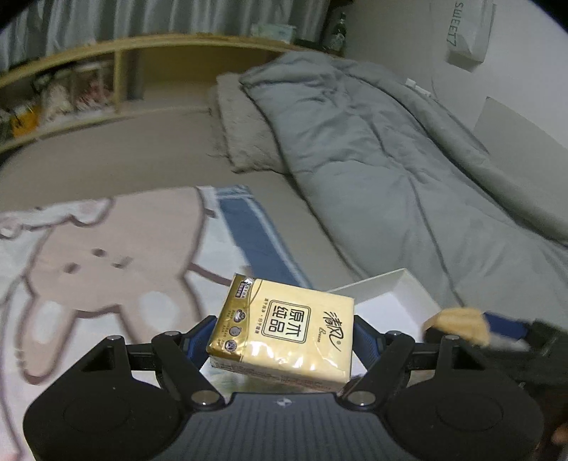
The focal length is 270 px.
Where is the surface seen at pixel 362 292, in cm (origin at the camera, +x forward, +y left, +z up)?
(34.2, -10.6, -4.6)

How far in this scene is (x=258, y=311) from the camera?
13.2 cm

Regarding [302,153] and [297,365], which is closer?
[297,365]

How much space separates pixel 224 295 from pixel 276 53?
1.16m

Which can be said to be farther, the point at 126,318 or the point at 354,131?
the point at 354,131

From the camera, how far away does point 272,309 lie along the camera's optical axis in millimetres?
133

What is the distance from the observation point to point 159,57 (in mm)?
772

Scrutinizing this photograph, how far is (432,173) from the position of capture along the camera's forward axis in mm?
430

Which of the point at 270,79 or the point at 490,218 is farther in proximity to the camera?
the point at 270,79

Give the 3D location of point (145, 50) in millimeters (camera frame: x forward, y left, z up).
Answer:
(720, 571, 855)

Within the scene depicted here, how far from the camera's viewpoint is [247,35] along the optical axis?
2.843 ft

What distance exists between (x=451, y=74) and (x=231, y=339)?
3.406 feet

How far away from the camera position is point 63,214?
35.3cm

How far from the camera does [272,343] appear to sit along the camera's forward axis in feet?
0.40

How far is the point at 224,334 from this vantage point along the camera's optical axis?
123 millimetres

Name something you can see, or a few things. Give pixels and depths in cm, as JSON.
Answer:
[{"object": "yellow tissue pack", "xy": [284, 329], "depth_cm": 12.5}, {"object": "cartoon blanket", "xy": [106, 248], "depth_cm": 34.0}]

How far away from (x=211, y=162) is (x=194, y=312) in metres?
0.45

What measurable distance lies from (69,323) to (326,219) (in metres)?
0.44
